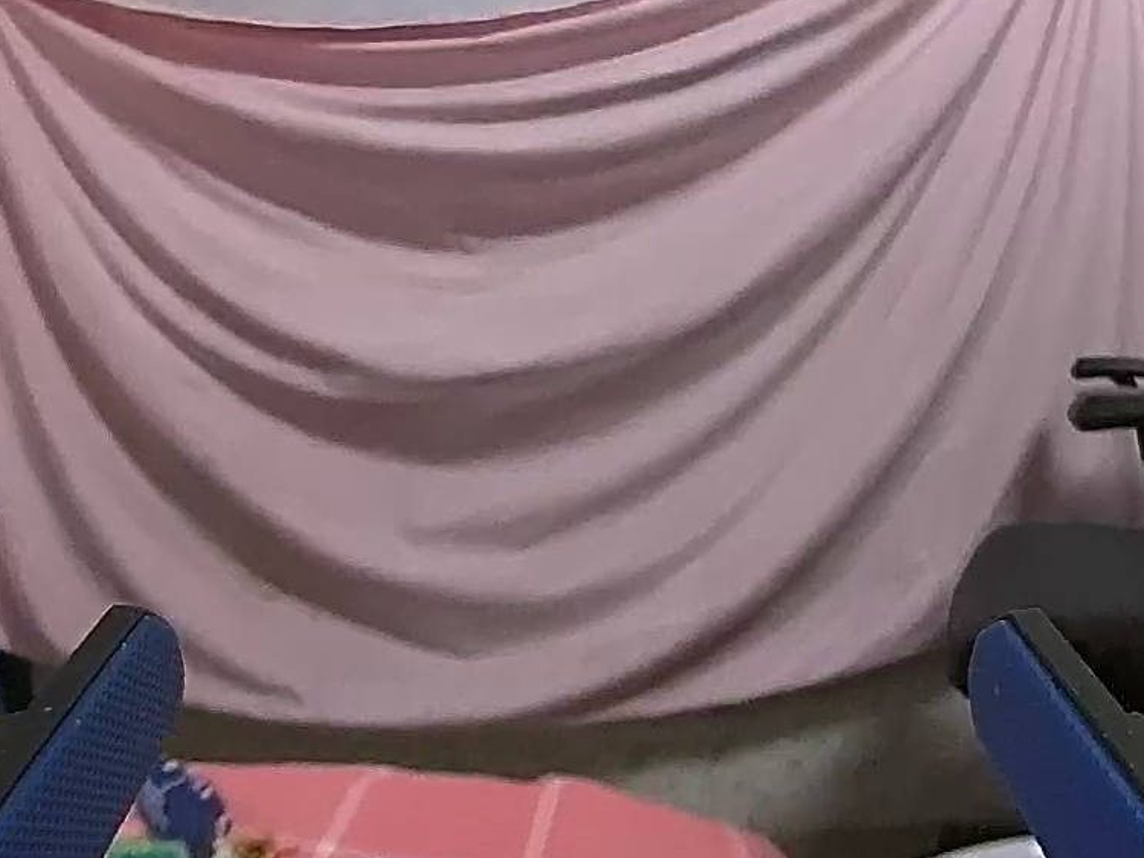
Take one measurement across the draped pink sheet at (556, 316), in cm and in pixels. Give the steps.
Physical span ~ 92.1 cm
Endpoints: (522, 16), (603, 717)
Apparent span = sqrt((603 - 522)**2 + (717 - 16)**2) = 706 px
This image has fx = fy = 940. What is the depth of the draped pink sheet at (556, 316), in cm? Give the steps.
Depth = focal length * physical span / apparent span = 940 * 92.1 / 706 = 122.6 cm
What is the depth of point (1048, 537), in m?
0.960
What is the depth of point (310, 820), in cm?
43.2
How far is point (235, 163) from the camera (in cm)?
121.1
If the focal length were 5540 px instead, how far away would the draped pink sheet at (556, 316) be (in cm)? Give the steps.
Depth = focal length * physical span / apparent span = 5540 * 92.1 / 706 = 722.7 cm
